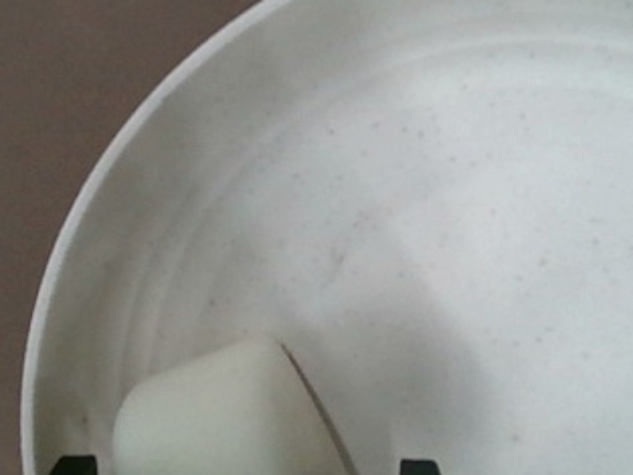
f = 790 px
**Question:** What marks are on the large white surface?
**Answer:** It has small, faint dark specks scattered over it.

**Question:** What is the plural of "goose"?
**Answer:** Geese

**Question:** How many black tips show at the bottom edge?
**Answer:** Two black tips

**Question:** What is the distance between the camera and the plate seen at (611, 239) (cm)?
**Answer:** 15.3 centimeters

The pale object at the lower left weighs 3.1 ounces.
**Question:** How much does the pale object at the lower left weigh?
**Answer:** It weighs 3.1 ounces.

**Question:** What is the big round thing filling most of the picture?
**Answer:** It is a white plate.

**Question:** Find the depth of the surface at (617, 405). Measure in cm.
**Answer:** 15.8 centimeters

